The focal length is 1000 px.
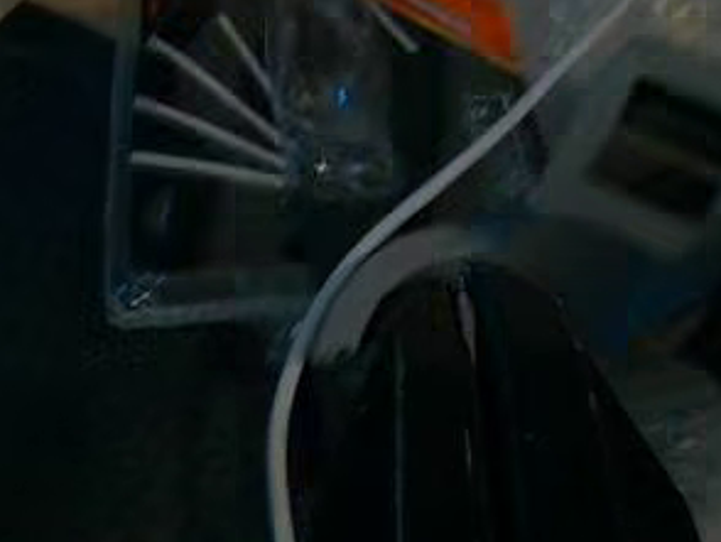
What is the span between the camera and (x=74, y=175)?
29.1cm

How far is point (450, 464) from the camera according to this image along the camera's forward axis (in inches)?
2.90

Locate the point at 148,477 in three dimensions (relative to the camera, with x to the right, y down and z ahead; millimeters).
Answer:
(-51, 49, 250)

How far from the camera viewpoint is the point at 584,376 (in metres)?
0.08

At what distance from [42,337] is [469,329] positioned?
0.20 meters

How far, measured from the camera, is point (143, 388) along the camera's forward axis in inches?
10.21

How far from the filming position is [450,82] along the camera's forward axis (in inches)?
11.01

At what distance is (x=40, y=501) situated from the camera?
25.2 cm

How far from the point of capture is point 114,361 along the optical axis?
264mm

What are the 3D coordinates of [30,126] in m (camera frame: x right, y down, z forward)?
(-0.100, -0.045, 0.303)

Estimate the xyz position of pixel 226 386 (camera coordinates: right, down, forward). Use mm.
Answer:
(-33, 28, 255)

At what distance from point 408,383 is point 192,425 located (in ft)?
0.59

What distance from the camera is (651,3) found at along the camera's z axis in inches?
11.56

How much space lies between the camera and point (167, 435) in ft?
0.83
